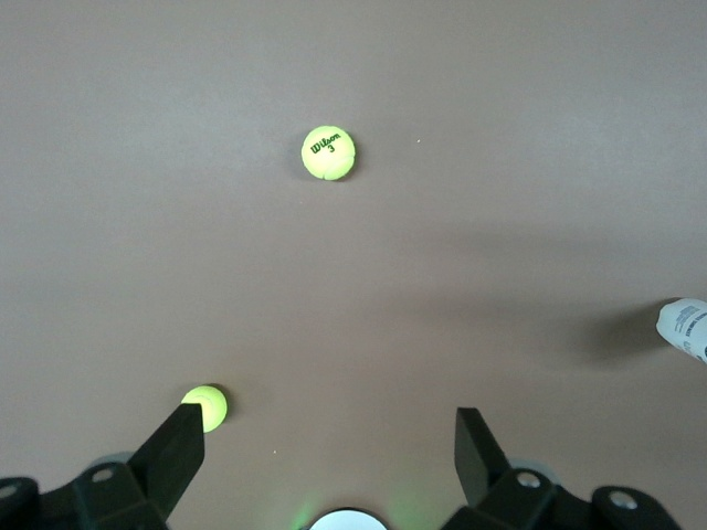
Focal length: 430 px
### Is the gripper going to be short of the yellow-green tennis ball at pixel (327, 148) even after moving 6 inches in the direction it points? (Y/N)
Y

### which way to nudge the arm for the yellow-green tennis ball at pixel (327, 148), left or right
left

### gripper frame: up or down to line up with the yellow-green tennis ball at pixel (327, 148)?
up

